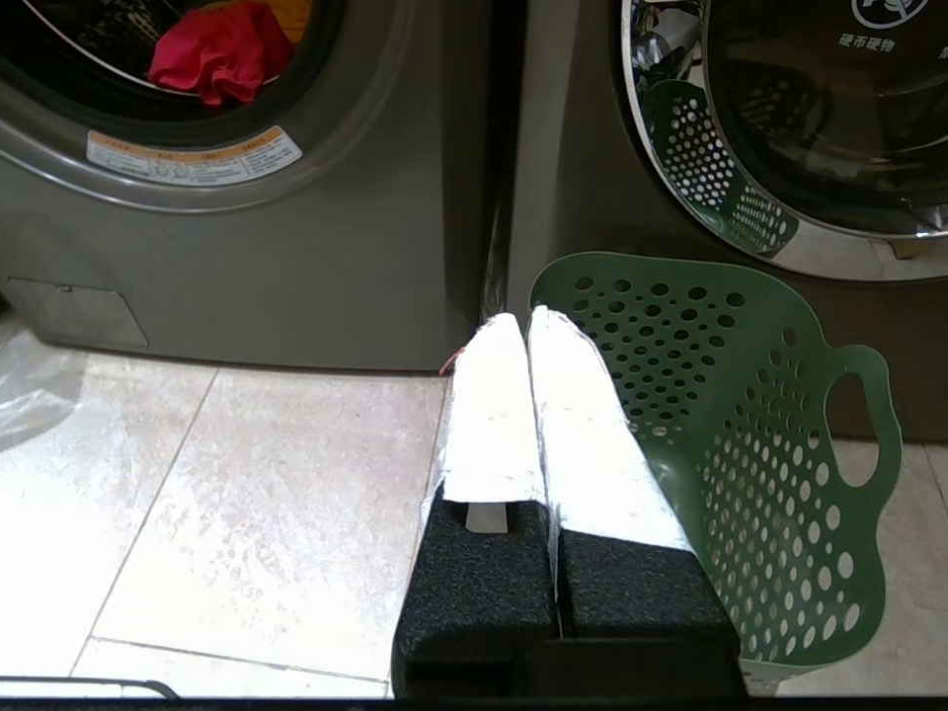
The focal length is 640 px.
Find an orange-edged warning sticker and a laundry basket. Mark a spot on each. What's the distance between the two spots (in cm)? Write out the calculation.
Orange-edged warning sticker: pixel (221, 166), depth ≈ 64.9 cm
Laundry basket: pixel (704, 332), depth ≈ 68.5 cm
Difference in the image plane ≈ 53.5 cm
Depth difference = 68.5 − 64.9 = 3.6 cm
Straight-line distance = √(difference in the image plane² + depth difference²) = √(53.5² + 3.6²) = 53.6 cm
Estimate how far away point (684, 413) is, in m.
0.783
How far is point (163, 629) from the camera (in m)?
0.698
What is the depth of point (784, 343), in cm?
62.2
